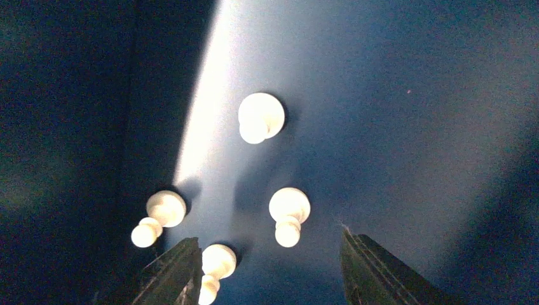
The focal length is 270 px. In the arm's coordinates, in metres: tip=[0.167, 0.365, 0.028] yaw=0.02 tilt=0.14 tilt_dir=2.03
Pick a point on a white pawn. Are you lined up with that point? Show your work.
White pawn: at (165, 204)
Going straight down, the gripper lands at: (279, 222)
Error right in the image ≈ -0.045 m
Error up in the image ≈ 0.010 m
Image right, in the arm's axes = (cos(yaw), sin(yaw)) = (cos(0.02), sin(0.02)) = (1.000, 0.020)
Image up, in the arm's axes = (-sin(yaw), cos(yaw)) = (-0.020, 1.000)
Move = error right · image right + error up · image up = -0.045 · (1.000, 0.020) + 0.010 · (-0.020, 1.000) = (-0.045, 0.009) m
Target = tip + move = (0.167, 0.365) + (-0.045, 0.009) = (0.122, 0.374) m
Length of the move = √((-0.045)² + 0.009²) = 0.046 m
Lined up (within 0.02 m)? 0.046 ≥ 0.02, so no
